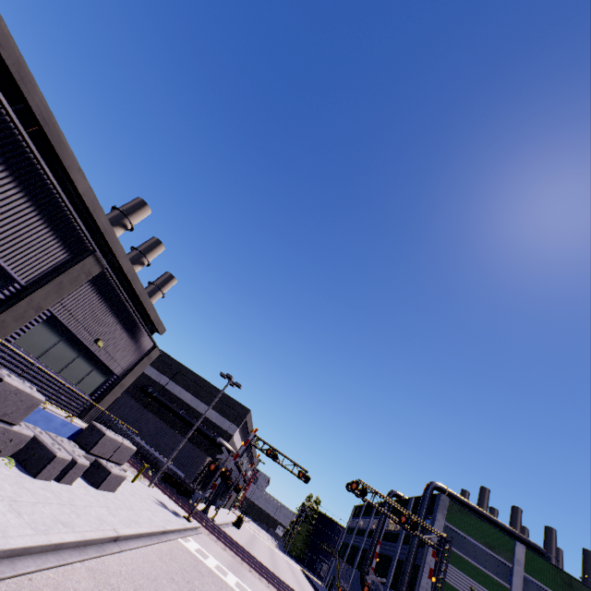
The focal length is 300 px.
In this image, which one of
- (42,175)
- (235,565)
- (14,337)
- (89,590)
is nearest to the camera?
(89,590)

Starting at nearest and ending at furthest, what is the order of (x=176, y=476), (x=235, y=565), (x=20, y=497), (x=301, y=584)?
(x=20, y=497)
(x=235, y=565)
(x=176, y=476)
(x=301, y=584)

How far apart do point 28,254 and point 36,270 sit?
66 cm

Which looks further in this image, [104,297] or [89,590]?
[104,297]

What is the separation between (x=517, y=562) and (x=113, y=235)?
48066 mm

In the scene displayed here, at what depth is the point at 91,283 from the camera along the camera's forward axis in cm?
1222

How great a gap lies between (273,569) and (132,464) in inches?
812

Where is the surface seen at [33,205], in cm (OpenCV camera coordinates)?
(-810, -279, 915)

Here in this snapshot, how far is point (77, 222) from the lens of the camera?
10.4 meters

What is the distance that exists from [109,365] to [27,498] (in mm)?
8013

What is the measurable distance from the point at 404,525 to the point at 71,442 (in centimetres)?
2339

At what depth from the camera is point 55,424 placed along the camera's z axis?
11742 mm

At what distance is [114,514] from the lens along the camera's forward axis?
11.6 m

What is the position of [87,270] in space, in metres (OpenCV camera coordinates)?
(-8.11, -0.99, 11.52)

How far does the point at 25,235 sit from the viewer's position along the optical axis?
30.6 feet

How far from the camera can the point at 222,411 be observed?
36812 millimetres

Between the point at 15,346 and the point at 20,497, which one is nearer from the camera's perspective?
the point at 20,497

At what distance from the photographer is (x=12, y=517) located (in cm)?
669

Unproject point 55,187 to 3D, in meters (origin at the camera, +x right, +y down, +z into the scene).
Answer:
(-7.55, -3.39, 9.30)

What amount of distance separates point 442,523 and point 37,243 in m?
41.7

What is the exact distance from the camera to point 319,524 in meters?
78.9

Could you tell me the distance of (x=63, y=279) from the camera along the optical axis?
10.8m

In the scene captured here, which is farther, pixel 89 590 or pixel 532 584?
pixel 532 584
